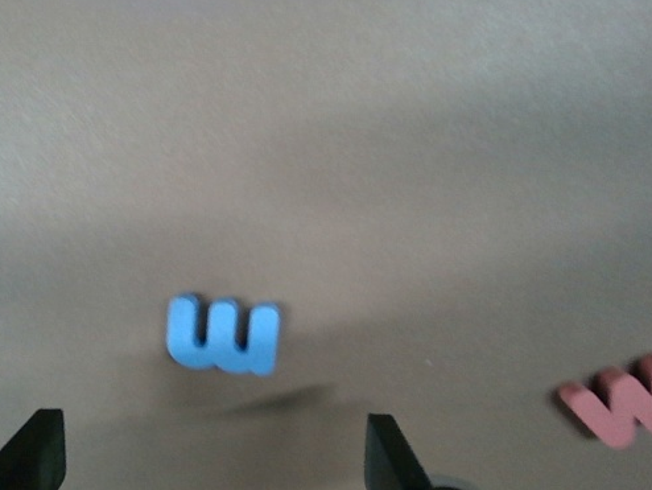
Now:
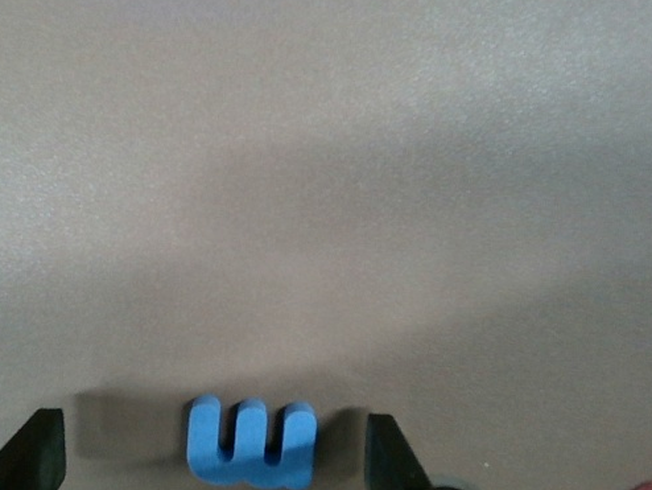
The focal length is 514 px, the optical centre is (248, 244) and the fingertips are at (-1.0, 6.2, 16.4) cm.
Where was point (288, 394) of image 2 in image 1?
[257, 293]
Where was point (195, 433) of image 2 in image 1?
[174, 323]
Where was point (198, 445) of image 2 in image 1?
[177, 333]
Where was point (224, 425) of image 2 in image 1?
[198, 316]
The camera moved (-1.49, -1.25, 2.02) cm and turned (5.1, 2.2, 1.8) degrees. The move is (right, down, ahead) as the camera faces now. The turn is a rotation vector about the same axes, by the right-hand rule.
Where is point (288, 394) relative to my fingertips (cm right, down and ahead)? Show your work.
In image 1: (257, 293)
Lens distortion: small
With the camera's turn undone = (257, 293) rotated by (-5.1, -2.2, -1.8) degrees = (240, 340)
Shift in y = 340 - 394 = -54 px
Pixels from centre = 340 - 244 = 96 px
Depth = (focal length * move down - pixels from centre * move ahead) / shift = (514 * (-1.25) - 96 * 2.02) / (-54) = (-642.5 - 193.92) / (-54) = -836.42 / (-54) = 15.5 cm
Right of the camera = (x - centre x) * depth / focal length = (288 - 248) * 15.5 / 514 = 1.2 cm
Down from the camera = (y - centre y) * depth / focal length = (394 - 244) * 15.5 / 514 = 4.5 cm
Offset = (right, down, depth) - fingertips = (1.2, 4.5, 15.5) - (-1.0, 6.2, 16.4) = (2.2, -1.7, -0.9) cm
If I closed now, would that point be between the fingertips? maybe
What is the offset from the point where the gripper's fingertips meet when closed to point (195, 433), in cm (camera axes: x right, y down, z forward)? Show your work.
In image 1: (174, 323)
Lens distortion: small
With the camera's turn undone = (174, 323) rotated by (-5.1, -2.2, -1.8) degrees = (156, 374)
Shift in y = 374 - 433 = -59 px
Pixels from centre = 374 - 244 = 130 px
Depth = (focal length * move down - pixels from centre * move ahead) / shift = (514 * (-1.25) - 130 * 2.02) / (-59) = (-642.5 - 262.6) / (-59) = -905.1 / (-59) = 15.3 cm
Right of the camera = (x - centre x) * depth / focal length = (195 - 248) * 15.3 / 514 = -1.6 cm
Down from the camera = (y - centre y) * depth / focal length = (433 - 244) * 15.3 / 514 = 5.6 cm
Offset = (right, down, depth) - fingertips = (-1.6, 5.6, 15.3) - (-1.0, 6.2, 16.4) = (-0.6, -0.6, -1.1) cm
If I closed now, would that point be between the fingertips? yes
